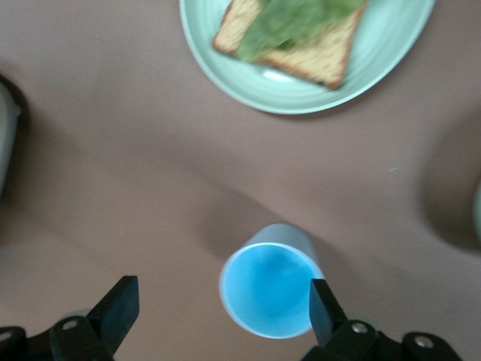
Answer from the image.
> How far forward until the jaws are level with the bread slice seen at <318, 60>? Give it in cm.
8.4
> If the hand keeps moving straight where it points, how far until the fingertips are level with the pale green plate seen at <391, 25>? Give it in cm.
8.3
> how far ahead along the gripper direction is the blue cup seen at <264, 285>
Give it in cm.
11.2
